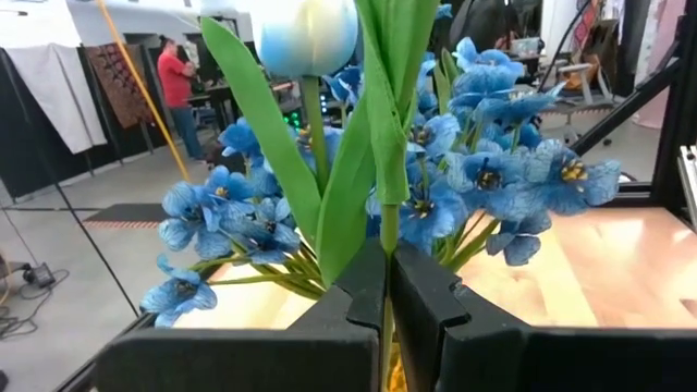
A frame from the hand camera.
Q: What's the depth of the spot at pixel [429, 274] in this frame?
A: Depth: 79 millimeters.
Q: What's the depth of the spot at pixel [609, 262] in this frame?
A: Depth: 480 millimeters.
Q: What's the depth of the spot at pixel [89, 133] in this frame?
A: Depth: 4833 millimeters.
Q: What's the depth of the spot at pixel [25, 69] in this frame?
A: Depth: 4196 millimeters.
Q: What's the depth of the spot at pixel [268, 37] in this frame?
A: Depth: 98 millimeters.
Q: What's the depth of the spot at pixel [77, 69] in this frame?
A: Depth: 4718 millimeters.
